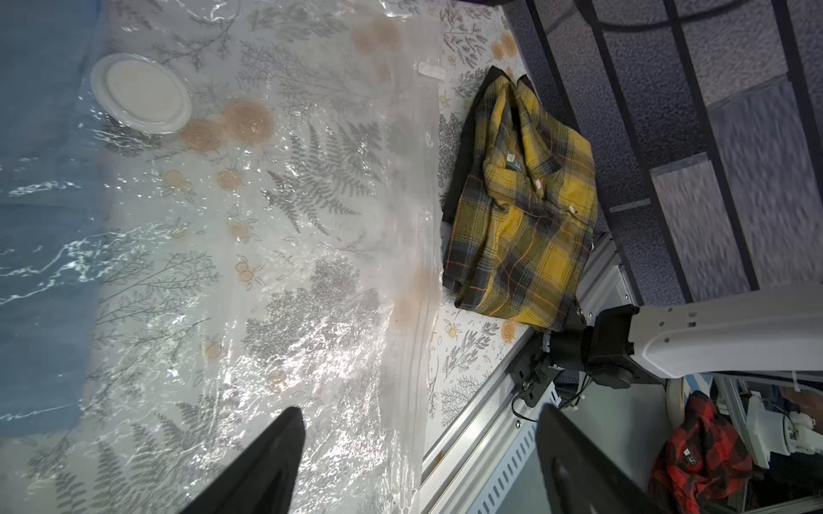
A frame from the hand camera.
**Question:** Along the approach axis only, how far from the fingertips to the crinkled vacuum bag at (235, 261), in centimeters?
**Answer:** 16.2 centimeters

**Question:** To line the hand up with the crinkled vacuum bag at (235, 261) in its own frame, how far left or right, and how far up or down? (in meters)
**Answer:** 0.157 meters left, 0.032 meters down

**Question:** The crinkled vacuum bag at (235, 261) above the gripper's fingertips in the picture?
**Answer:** yes

